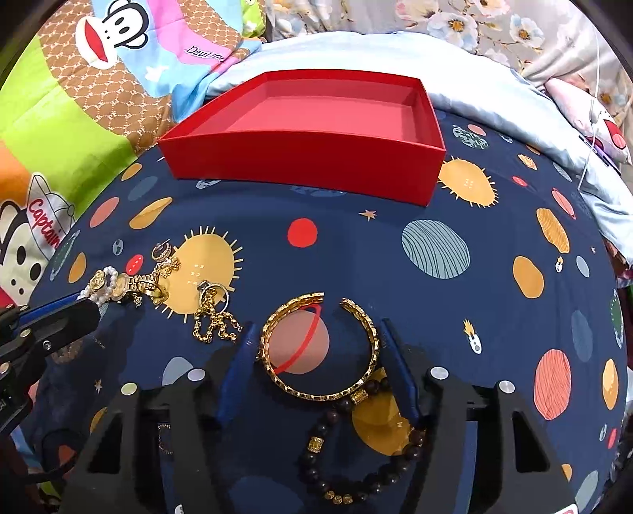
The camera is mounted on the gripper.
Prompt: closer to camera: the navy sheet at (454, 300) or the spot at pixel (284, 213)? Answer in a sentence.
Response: In the comparison between the navy sheet at (454, 300) and the spot at pixel (284, 213), the closer to the camera is the navy sheet at (454, 300).

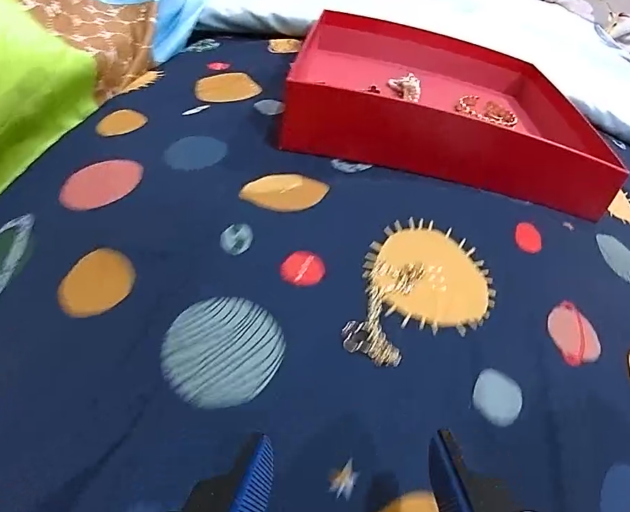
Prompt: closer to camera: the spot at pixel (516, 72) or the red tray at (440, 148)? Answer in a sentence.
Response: In the comparison between the spot at pixel (516, 72) and the red tray at (440, 148), the closer to the camera is the red tray at (440, 148).

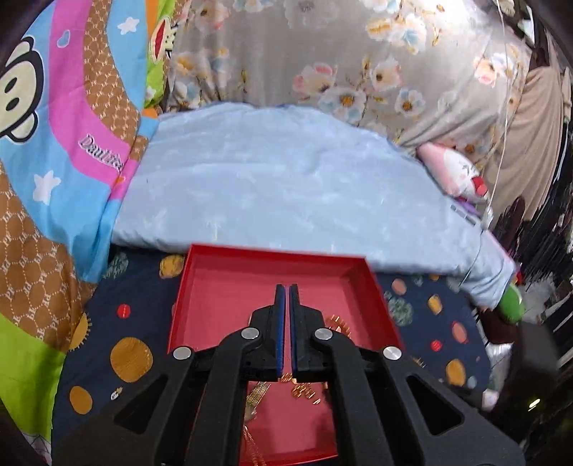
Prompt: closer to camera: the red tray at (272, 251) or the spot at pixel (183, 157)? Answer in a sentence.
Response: In the comparison between the red tray at (272, 251) and the spot at pixel (183, 157), the closer to the camera is the red tray at (272, 251).

